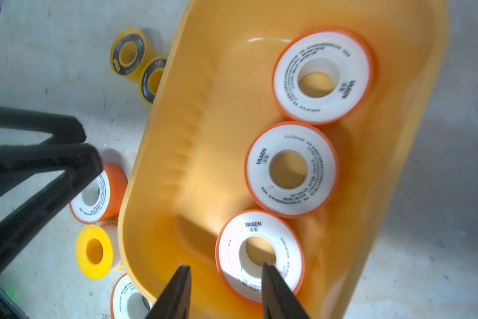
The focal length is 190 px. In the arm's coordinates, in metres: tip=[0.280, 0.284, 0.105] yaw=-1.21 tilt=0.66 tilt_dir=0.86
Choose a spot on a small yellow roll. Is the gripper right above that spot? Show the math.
Small yellow roll: pixel (132, 50)
Spot straight below the gripper: (248, 242)
Error right in the image ≈ -0.138 m
Error up in the image ≈ 0.192 m
Image right, in the arm's axes = (cos(yaw), sin(yaw)) = (cos(-1.21), sin(-1.21)) = (0.353, -0.936)
Image up, in the arm's axes = (-sin(yaw), cos(yaw)) = (0.936, 0.353)
Move = error right × image right + error up × image up = -0.138 × (0.353, -0.936) + 0.192 × (0.936, 0.353) = (0.131, 0.197) m
New position = tip + move = (0.280, 0.284) + (0.131, 0.197) = (0.411, 0.481) m
Distance to move = √(0.131² + 0.197²) = 0.237 m
Lined up (within 0.02 m)? 0.237 ≥ 0.02, so no
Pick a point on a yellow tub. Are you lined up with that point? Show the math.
Yellow tub: pixel (214, 106)
Spot straight below the gripper: (248, 242)
Error right in the image ≈ -0.036 m
Error up in the image ≈ 0.118 m
Image right, in the arm's axes = (cos(yaw), sin(yaw)) = (cos(-1.21), sin(-1.21)) = (0.353, -0.936)
Image up, in the arm's axes = (-sin(yaw), cos(yaw)) = (0.936, 0.353)
Move = error right × image right + error up × image up = -0.036 × (0.353, -0.936) + 0.118 × (0.936, 0.353) = (0.098, 0.075) m
New position = tip + move = (0.280, 0.284) + (0.098, 0.075) = (0.378, 0.359) m
Distance to move = √(0.098² + 0.075²) = 0.123 m
Lined up (within 0.02 m)? 0.123 ≥ 0.02, so no
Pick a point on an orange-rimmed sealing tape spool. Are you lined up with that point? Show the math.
Orange-rimmed sealing tape spool: pixel (94, 206)
Spot straight below the gripper: (248, 242)
Error right in the image ≈ -0.176 m
Error up in the image ≈ 0.021 m
Image right, in the arm's axes = (cos(yaw), sin(yaw)) = (cos(-1.21), sin(-1.21)) = (0.353, -0.936)
Image up, in the arm's axes = (-sin(yaw), cos(yaw)) = (0.936, 0.353)
Move = error right × image right + error up × image up = -0.176 × (0.353, -0.936) + 0.021 × (0.936, 0.353) = (-0.042, 0.172) m
New position = tip + move = (0.280, 0.284) + (-0.042, 0.172) = (0.238, 0.456) m
Distance to move = √((-0.042)² + 0.172²) = 0.177 m
Lined up (within 0.02 m)? 0.177 ≥ 0.02, so no
